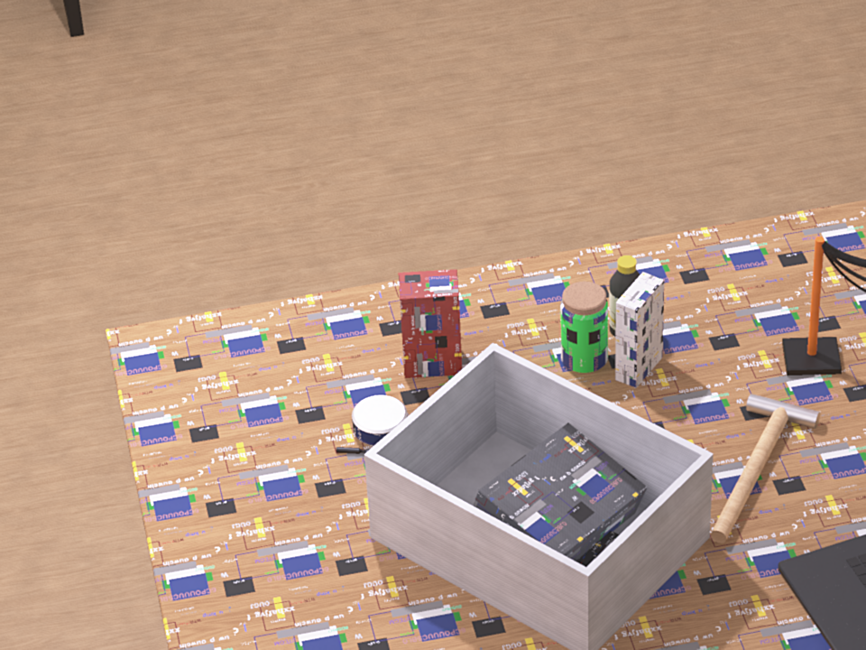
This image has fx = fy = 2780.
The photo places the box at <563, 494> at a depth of 4.0 m.
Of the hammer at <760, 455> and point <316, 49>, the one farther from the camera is point <316, 49>.
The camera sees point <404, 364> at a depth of 4.4 m.
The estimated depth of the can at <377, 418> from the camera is 4.3 m.
